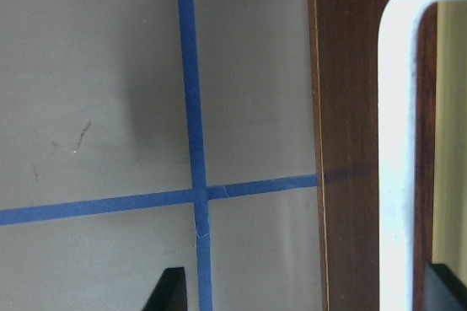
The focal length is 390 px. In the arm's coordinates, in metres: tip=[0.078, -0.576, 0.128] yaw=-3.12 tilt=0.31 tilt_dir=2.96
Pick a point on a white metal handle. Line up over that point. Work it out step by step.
White metal handle: pixel (405, 8)
Spot straight below the gripper: (235, 183)
Offset right in the image ≈ 0.025 m
Offset up in the image ≈ 0.101 m
Image right, in the arm's axes = (cos(yaw), sin(yaw)) = (cos(-3.12), sin(-3.12)) = (-1.000, -0.022)
Image up, in the arm's axes = (-sin(yaw), cos(yaw)) = (0.022, -1.000)
Move = offset right · image right + offset up · image up = 0.025 · (-1.000, -0.022) + 0.101 · (0.022, -1.000) = (-0.023, -0.102) m
Goal = tip + move = (0.078, -0.576) + (-0.023, -0.102) = (0.055, -0.678) m
Length of the move = √((-0.023)² + (-0.102)²) = 0.105 m
Lined up before the move (within 0.02 m)? 0.105 ≥ 0.02, so no
